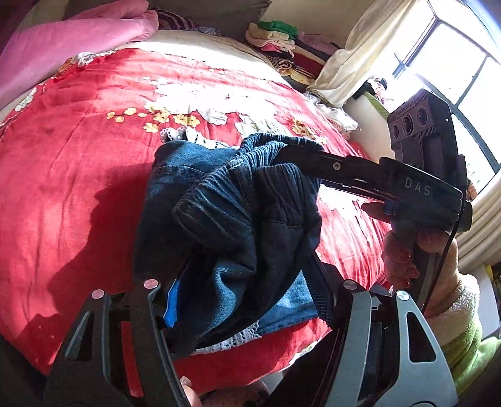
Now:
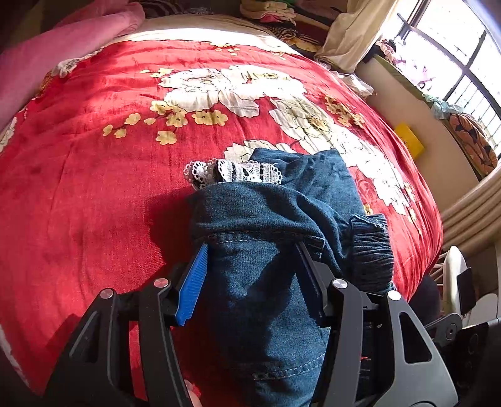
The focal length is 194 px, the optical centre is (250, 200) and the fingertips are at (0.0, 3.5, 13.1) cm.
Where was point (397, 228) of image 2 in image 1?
[339, 229]
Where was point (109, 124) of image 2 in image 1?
[112, 111]
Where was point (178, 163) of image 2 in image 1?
[155, 145]
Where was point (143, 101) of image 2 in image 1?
[141, 100]
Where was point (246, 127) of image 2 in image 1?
[212, 131]
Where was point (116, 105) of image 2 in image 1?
[120, 99]
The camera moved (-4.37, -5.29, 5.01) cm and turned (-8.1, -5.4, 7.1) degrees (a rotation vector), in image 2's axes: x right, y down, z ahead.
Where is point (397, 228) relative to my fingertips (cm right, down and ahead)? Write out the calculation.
Match in image 1: (339, 229)
Lens distortion: too large to triangulate
Depth ≈ 21.8 cm
Right of the camera ≈ 21.4 cm
Down from the camera ≈ 4.1 cm
Offset = (right, down, depth) − fingertips = (21.4, 4.1, 21.8) − (0.0, 3.5, 13.1) = (21.4, 0.6, 8.7) cm
Between the fingers? no
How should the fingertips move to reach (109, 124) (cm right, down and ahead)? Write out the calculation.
Match in image 1: (112, 111)
Lens distortion: too large to triangulate
Depth ≈ 17.0 cm
Right of the camera ≈ -16.6 cm
Down from the camera ≈ -8.9 cm
Offset = (right, down, depth) − fingertips = (-16.6, -8.9, 17.0) − (0.0, 3.5, 13.1) = (-16.6, -12.4, 3.9) cm
Between the fingers? no
